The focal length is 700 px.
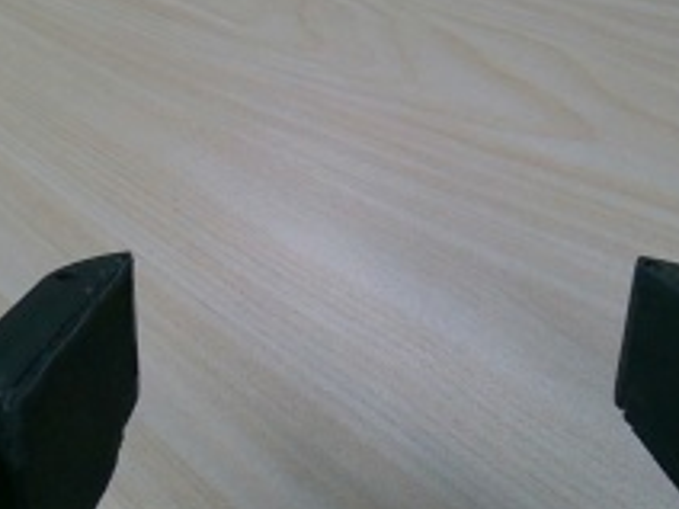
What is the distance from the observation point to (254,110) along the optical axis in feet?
0.723

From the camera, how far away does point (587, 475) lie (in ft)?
0.458

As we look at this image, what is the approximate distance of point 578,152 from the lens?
0.617ft

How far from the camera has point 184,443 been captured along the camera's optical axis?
157 millimetres

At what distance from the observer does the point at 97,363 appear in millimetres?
82

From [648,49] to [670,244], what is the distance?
0.071m

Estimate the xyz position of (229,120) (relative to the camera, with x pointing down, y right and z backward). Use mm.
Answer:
(-43, -35, -220)

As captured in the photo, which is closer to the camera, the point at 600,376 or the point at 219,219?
the point at 600,376

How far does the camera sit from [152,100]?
0.232 meters

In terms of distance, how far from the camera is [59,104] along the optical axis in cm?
24.0

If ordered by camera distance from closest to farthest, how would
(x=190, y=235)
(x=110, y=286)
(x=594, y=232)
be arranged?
1. (x=110, y=286)
2. (x=594, y=232)
3. (x=190, y=235)

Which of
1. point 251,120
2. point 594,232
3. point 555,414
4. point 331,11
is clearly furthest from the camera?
point 331,11

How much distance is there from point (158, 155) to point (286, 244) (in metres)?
0.059

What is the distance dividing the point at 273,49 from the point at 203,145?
48 millimetres

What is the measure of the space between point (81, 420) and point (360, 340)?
0.307ft

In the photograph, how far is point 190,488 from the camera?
0.151 meters

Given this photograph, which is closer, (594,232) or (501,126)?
(594,232)

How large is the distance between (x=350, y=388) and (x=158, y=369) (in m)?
0.048

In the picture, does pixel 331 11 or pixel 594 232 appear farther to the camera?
pixel 331 11

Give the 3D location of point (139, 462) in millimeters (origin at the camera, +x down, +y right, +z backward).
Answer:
(47, -45, -156)

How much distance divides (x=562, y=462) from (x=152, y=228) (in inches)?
4.84

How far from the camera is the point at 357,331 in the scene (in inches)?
6.57

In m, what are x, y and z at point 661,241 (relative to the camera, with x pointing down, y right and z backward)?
(-0.003, 0.076, -0.168)
